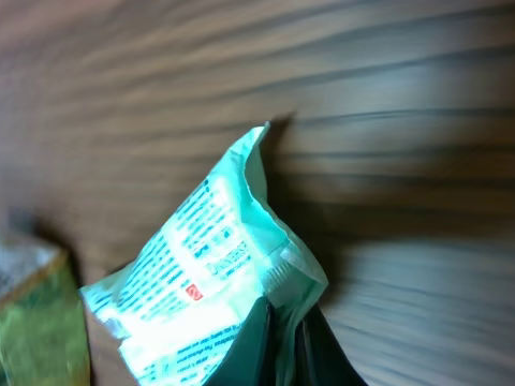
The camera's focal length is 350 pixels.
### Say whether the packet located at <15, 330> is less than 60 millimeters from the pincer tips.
No

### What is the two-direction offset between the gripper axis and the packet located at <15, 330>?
Left by 123 millimeters; down by 52 millimeters

